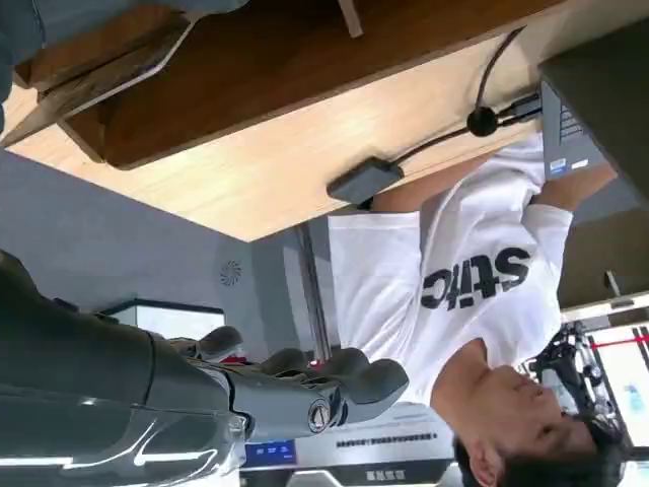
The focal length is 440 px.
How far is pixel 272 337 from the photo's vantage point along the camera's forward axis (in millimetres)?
1470

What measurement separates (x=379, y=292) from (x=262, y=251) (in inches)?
38.54

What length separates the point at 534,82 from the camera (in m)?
0.390

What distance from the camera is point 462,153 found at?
19.04 inches

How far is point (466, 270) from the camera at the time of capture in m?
0.714

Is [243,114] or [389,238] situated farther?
[389,238]

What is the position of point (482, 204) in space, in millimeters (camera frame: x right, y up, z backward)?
(258, 64, -743)

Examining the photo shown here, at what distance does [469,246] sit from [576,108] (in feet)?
1.469

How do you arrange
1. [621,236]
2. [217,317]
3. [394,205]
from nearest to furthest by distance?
[394,205]
[621,236]
[217,317]

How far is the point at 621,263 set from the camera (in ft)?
8.467

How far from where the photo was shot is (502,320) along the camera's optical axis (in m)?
0.713

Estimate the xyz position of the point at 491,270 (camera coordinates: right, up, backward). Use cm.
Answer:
(26.6, -4.3, -72.3)

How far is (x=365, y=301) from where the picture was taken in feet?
2.268

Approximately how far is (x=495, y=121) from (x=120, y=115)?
0.329 meters

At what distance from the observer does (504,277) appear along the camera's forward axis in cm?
72.5

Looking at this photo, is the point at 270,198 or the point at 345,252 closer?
the point at 270,198

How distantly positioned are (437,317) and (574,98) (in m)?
0.448

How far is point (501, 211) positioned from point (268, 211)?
0.431 metres

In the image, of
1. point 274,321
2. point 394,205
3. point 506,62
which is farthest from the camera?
point 274,321

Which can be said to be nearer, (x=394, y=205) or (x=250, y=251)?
(x=394, y=205)

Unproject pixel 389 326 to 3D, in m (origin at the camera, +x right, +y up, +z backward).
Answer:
(0.100, -0.129, -0.691)

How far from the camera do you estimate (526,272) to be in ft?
2.425

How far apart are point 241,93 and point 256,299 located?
1.372m
